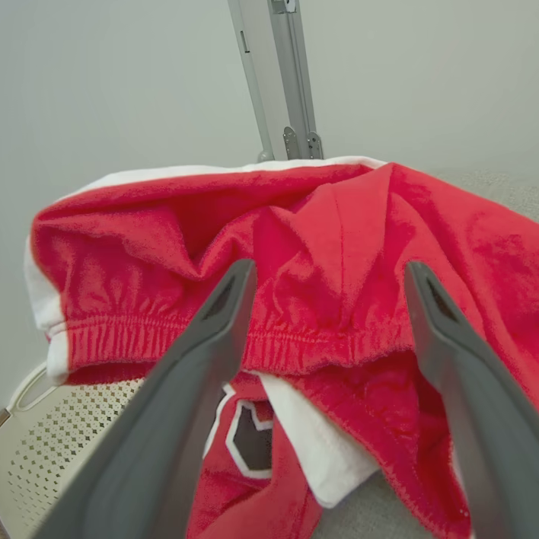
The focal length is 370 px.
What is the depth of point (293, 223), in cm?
14.9
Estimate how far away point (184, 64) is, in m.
0.55
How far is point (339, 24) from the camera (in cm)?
64.5
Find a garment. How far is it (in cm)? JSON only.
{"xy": [136, 243], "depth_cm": 12.9}
